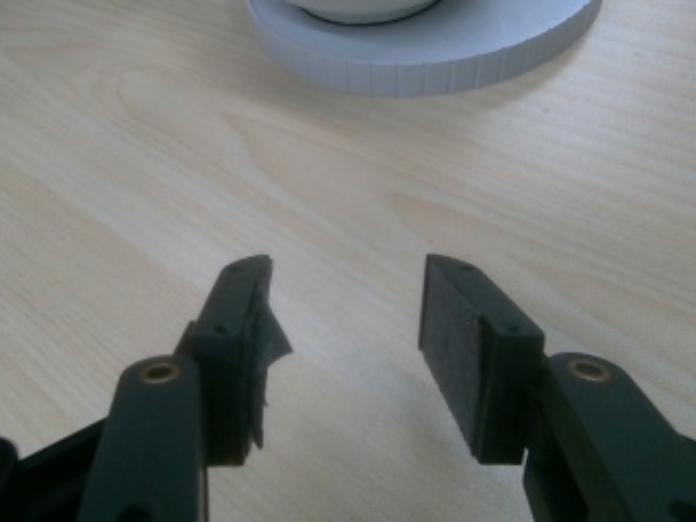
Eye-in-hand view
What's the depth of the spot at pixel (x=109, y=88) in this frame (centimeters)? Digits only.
21.8
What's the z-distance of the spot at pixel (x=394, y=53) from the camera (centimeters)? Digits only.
18.6
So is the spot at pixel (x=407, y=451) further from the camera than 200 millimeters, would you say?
no
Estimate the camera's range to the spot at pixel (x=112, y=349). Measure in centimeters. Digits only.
14.5
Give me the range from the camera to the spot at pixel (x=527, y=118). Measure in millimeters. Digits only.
181
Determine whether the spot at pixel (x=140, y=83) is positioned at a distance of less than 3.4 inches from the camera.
no
